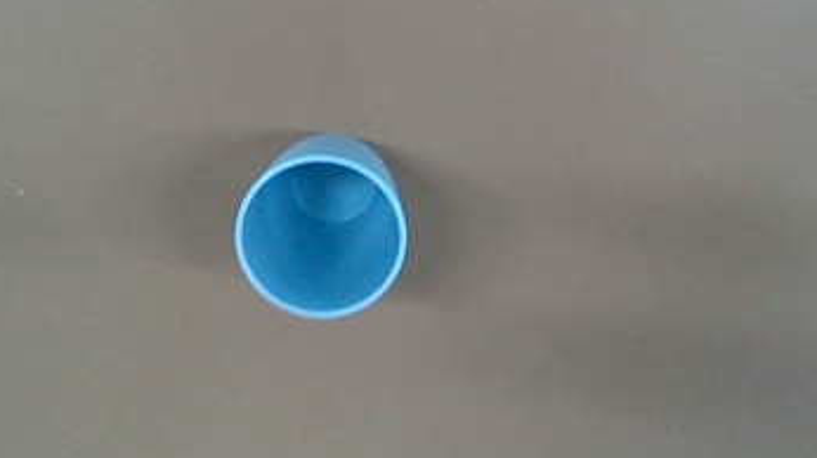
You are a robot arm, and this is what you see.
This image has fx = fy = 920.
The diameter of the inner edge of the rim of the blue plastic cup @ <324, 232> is 0.074 m.
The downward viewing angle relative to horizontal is 72 degrees.
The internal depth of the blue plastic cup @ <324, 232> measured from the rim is 0.101 m.
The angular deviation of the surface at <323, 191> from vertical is 86 degrees.
